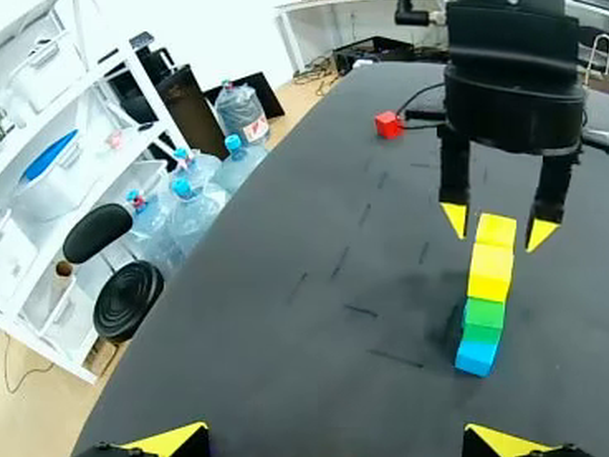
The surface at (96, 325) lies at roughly 102 cm from the camera.
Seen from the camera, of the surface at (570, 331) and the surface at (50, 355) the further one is the surface at (50, 355).
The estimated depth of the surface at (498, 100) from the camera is 12 cm.
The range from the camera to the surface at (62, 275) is 113 cm.
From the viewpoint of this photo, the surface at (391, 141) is 51 cm away.
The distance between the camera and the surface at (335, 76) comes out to 270 cm.
